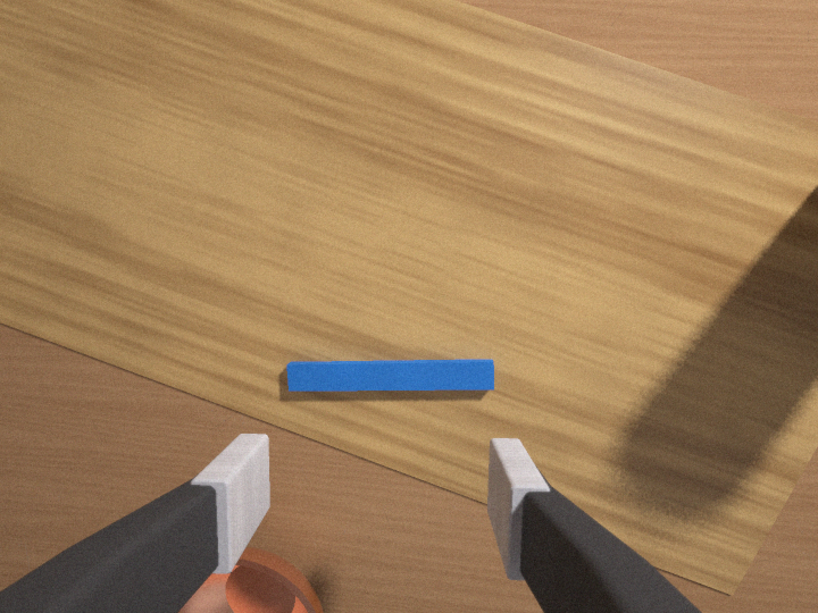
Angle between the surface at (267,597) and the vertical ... 90 deg
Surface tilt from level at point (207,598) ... 37 deg
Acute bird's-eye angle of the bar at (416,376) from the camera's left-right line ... 2 deg
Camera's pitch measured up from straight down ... 9 deg
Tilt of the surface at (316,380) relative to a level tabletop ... 0 deg
